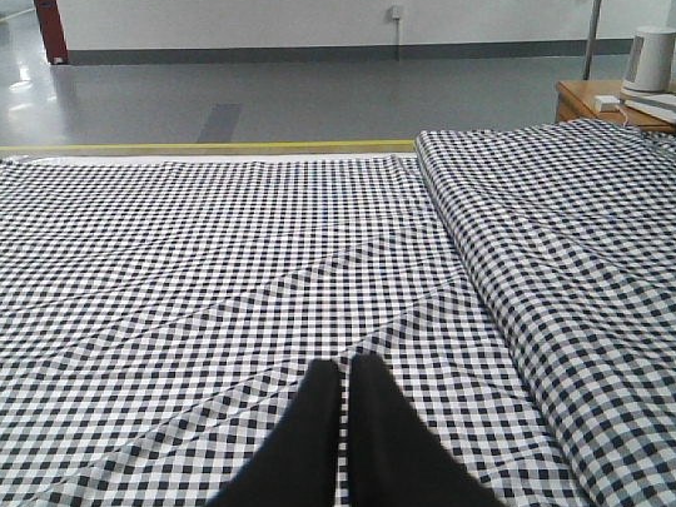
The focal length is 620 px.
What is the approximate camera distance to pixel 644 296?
78.9 centimetres

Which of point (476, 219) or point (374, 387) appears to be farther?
point (476, 219)

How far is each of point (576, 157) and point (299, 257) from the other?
1.933ft

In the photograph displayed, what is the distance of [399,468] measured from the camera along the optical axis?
0.078 metres

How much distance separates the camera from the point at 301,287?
3.241 ft

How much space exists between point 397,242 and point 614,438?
1.857 feet

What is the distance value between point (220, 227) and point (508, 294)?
0.582m

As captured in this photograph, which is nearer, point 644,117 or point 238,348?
point 238,348

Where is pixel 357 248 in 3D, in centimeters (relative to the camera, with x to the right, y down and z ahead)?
(3.4, -0.9, 108.7)

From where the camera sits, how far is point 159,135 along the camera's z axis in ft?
11.311

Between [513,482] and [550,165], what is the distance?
0.725 m

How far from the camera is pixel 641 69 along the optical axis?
1.873m

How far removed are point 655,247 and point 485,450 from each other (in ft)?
1.414

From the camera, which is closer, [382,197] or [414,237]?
[414,237]

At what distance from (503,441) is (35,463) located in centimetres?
51.6

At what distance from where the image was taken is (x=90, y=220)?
1226 millimetres

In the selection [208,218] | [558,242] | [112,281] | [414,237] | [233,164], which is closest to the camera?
[558,242]

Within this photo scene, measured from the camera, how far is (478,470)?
661 mm

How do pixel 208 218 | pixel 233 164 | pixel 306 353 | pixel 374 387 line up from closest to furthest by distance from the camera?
1. pixel 374 387
2. pixel 306 353
3. pixel 208 218
4. pixel 233 164

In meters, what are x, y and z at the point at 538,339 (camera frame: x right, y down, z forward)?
(0.243, 0.105, 0.748)

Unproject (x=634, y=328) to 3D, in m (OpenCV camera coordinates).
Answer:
(0.355, 0.090, 0.741)

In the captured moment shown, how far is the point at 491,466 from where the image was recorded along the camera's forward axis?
0.663 meters

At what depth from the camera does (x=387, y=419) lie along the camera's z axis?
0.091 m
